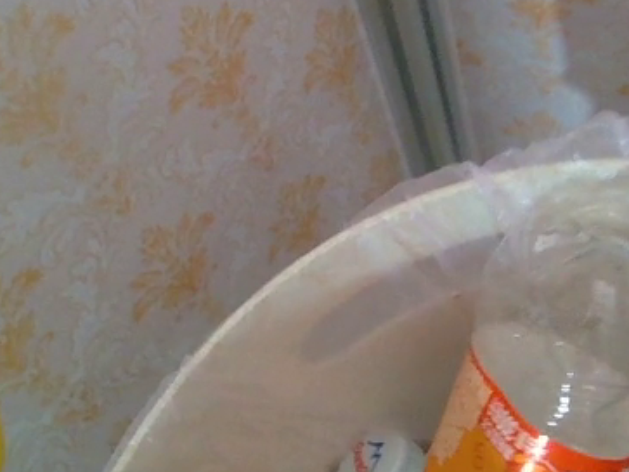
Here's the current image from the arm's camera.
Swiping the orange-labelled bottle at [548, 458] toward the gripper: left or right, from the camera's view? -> Left
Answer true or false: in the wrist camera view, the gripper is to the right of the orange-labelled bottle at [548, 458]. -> False
